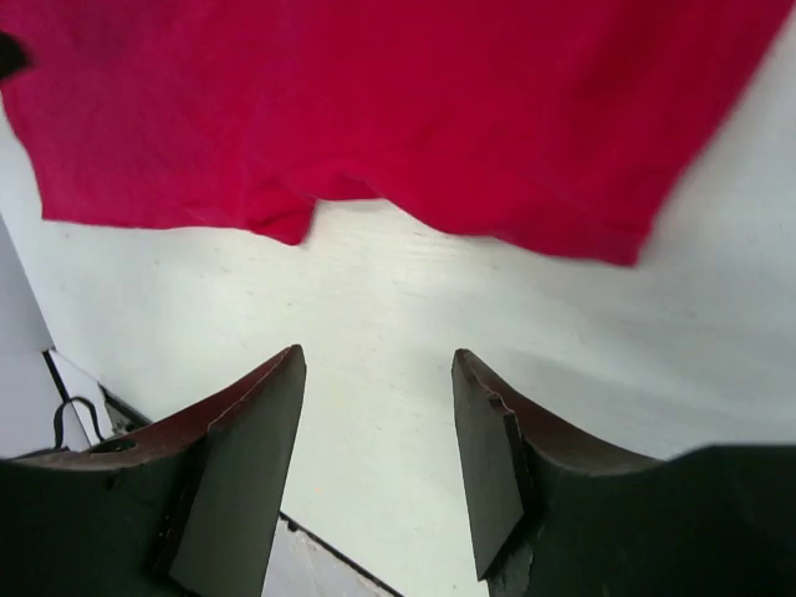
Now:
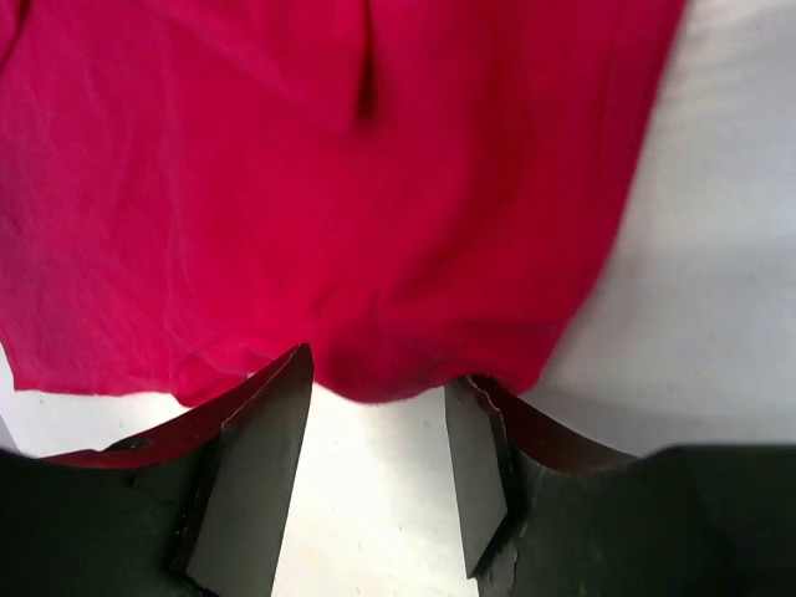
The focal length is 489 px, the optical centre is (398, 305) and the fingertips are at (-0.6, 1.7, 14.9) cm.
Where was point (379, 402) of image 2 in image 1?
[462, 235]
